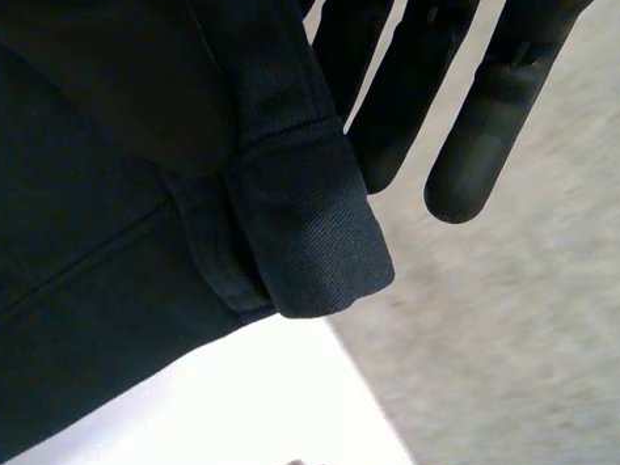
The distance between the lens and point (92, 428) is 14.7 in.
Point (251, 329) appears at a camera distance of 23.2 in.
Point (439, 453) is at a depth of 28.9 in.
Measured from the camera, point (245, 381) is 21.1 in away.
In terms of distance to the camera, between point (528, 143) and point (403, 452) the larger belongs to point (403, 452).
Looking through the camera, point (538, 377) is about 26.2 in away.
